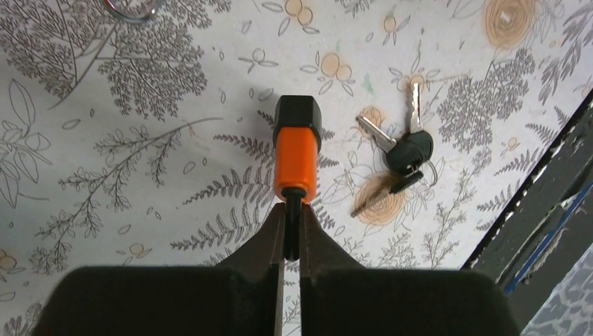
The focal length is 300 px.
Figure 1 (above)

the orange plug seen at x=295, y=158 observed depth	13 cm.
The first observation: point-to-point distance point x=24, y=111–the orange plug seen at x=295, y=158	13 cm.
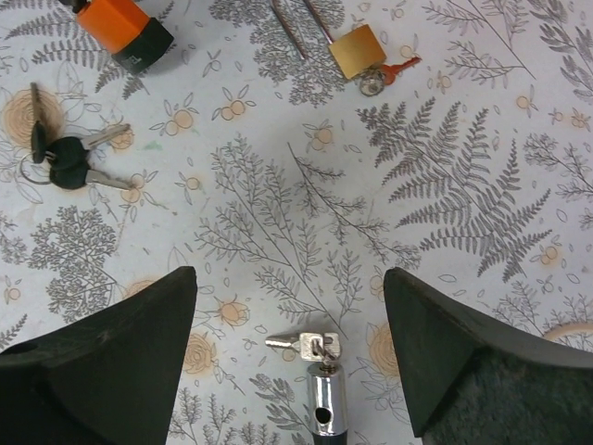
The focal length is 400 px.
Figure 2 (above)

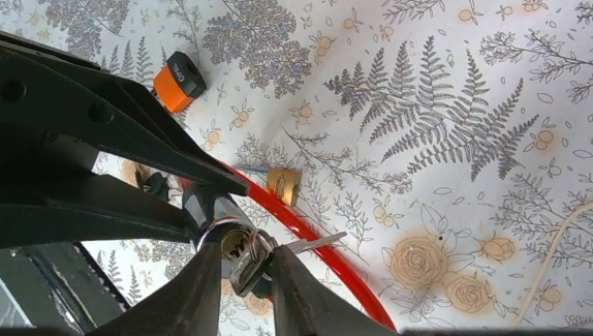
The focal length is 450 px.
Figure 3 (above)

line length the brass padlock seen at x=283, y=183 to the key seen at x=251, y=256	23 cm.
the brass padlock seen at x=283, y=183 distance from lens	38 cm.
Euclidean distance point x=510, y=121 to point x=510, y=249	9 cm.
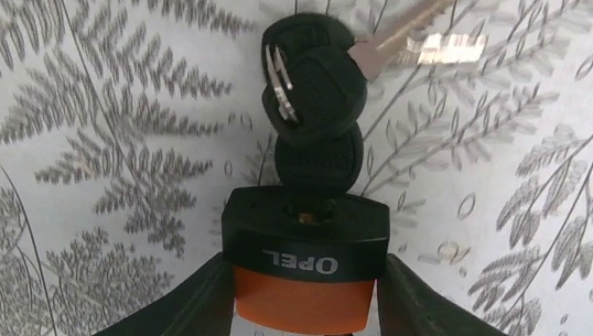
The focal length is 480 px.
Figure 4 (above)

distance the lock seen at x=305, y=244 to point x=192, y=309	4 cm.
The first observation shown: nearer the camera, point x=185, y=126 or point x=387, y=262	Point x=185, y=126.
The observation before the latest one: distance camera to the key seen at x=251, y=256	16 cm.
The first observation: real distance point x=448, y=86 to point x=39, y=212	25 cm.
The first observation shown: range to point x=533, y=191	25 cm.
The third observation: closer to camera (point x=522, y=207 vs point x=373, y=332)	Point x=373, y=332.
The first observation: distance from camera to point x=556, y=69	22 cm.
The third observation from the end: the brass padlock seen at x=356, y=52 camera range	26 cm.
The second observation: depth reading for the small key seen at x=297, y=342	26 cm.
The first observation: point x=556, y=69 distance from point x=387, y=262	19 cm.
